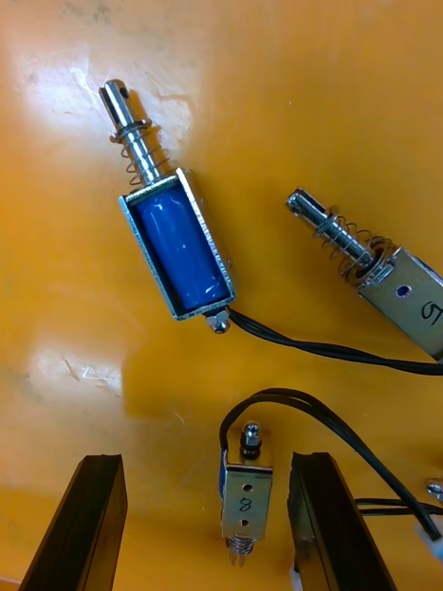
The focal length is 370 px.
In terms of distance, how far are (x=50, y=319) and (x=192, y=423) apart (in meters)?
0.052

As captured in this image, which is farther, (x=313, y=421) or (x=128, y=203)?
(x=313, y=421)

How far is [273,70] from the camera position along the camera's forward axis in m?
0.080

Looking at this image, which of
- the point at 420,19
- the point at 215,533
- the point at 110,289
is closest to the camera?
the point at 420,19

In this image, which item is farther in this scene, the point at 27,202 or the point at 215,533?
the point at 215,533

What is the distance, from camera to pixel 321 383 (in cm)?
10.8

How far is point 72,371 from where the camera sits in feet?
0.359

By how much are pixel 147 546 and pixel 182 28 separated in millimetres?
163

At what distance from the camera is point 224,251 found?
87mm

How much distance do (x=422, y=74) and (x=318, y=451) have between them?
0.341ft

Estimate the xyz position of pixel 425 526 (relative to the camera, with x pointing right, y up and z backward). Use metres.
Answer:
(0.035, -0.039, -0.064)

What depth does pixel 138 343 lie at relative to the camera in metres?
0.105

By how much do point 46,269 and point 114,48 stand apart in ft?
0.183

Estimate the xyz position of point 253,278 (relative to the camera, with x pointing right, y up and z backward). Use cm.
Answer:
(0.8, 0.4, -9.7)

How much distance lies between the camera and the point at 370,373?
0.348 feet

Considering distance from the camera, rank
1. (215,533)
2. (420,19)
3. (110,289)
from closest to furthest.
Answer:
(420,19), (110,289), (215,533)

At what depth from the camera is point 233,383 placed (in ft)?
0.357

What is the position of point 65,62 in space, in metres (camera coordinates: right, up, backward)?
(-0.035, 0.052, -0.080)

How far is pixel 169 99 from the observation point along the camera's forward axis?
8.2 cm

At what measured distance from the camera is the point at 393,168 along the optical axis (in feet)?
0.283

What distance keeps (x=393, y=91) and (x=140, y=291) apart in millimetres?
75

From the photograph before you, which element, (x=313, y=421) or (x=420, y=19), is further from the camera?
(x=313, y=421)
